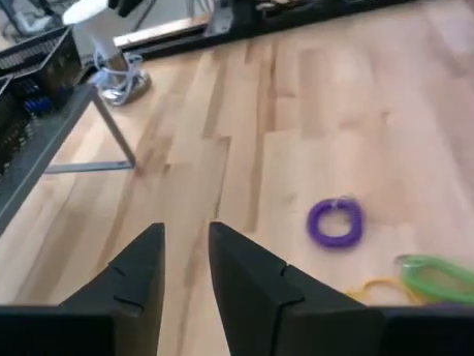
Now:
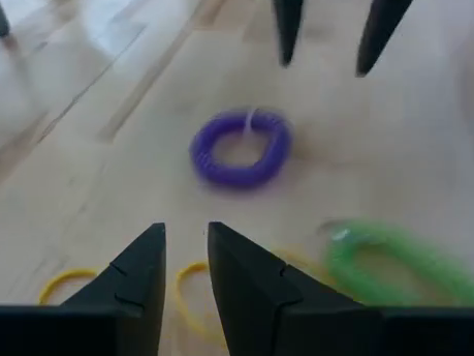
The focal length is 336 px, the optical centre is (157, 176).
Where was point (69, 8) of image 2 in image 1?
[166, 129]
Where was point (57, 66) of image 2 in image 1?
[188, 183]
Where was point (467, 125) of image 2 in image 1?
[464, 180]
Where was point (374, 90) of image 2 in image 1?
[402, 163]
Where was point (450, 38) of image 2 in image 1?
[441, 110]
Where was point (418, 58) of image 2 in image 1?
[424, 131]
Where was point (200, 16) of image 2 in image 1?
[263, 118]
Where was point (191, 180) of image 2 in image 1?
[315, 248]
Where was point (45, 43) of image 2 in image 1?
[168, 166]
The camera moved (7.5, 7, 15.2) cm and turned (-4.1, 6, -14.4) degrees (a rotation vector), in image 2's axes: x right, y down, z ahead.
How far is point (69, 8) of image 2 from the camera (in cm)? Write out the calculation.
In image 1: (166, 129)
Lens distortion: small
Corrected for the turn = (166, 129) rotated by (4.1, -6, 14.4) degrees = (146, 104)
Parallax in y = 104 - 8 = 96 px
Pixels from centre = 104 - 176 = -72 px
Depth = (focal length × move down - pixels from centre × move ahead) / parallax = (336 × 7 - (-72) × 15.2) / 96 = (2352 - (-1094.4)) / 96 = 3446.4 / 96 = 35.9 cm
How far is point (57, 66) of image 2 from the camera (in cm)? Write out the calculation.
In image 1: (188, 183)
Lens distortion: small
Corrected for the turn = (188, 183) rotated by (4.1, -6, 14.4) degrees = (153, 162)
Parallax in x = 153 - 57 = 96 px
Pixels from centre = 153 - 157 = -4 px
Depth = (focal length × move right - pixels from centre × move ahead) / parallax = (336 × 7.5 - (-4) × 15.2) / 96 = (2520 - (-60.8)) / 96 = 2580.8 / 96 = 26.9 cm
